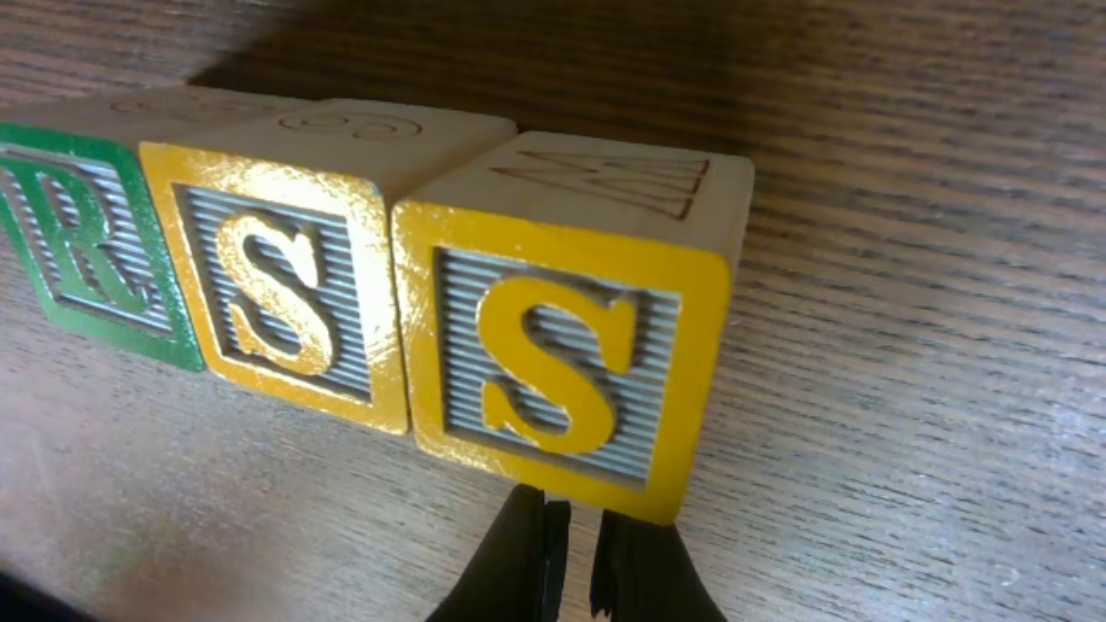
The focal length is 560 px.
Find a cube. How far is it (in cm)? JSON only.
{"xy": [565, 242], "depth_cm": 4.5}
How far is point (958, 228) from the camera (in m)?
0.062
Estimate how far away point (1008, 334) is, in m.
0.065
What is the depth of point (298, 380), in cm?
6.6
